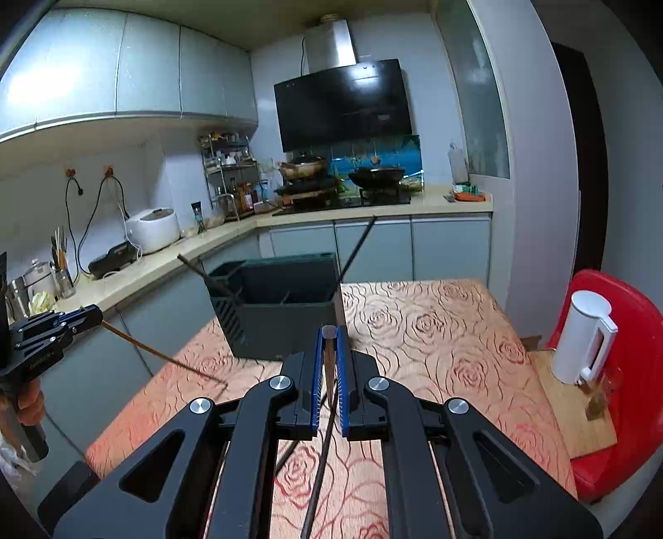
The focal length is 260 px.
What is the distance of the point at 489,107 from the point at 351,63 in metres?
0.965

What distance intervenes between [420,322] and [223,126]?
164.8 centimetres

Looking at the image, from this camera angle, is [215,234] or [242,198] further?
[242,198]

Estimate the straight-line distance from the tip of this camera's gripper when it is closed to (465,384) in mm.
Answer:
275

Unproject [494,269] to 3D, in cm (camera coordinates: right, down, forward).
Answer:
(73.7, -1.0, 96.4)

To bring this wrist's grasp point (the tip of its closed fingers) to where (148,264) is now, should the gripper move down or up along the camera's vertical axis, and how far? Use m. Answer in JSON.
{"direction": "up", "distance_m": 0.067}

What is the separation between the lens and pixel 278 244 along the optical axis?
1339mm

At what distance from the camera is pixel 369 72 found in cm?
118.6

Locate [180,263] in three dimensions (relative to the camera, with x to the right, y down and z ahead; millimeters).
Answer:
(-559, -32, 843)

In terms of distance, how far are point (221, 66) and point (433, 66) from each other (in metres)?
1.379

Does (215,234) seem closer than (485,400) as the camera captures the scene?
No

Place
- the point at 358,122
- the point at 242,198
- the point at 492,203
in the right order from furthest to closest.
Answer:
the point at 242,198 > the point at 358,122 > the point at 492,203

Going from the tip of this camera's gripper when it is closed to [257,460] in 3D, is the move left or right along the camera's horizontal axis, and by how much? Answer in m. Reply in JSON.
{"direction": "left", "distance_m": 0.017}

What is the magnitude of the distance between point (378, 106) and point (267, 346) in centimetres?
146.5

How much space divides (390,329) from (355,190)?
4.483 ft

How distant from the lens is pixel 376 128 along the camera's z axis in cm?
133.7

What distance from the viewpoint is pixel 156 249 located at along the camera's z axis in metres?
1.047

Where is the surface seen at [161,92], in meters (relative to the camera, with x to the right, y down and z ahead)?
(-0.825, -0.881, 0.810)

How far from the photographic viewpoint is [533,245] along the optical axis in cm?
69.8

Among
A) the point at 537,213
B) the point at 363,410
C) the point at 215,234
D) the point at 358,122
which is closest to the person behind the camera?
the point at 363,410

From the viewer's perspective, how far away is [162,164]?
111.6 centimetres

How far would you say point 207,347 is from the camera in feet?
1.542

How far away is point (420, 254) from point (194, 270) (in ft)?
3.315

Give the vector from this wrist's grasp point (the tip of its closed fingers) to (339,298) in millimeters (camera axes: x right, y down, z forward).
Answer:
(14, 4, 260)

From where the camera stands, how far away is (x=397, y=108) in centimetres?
124.7

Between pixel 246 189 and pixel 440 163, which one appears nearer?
pixel 440 163

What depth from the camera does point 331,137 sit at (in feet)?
4.703
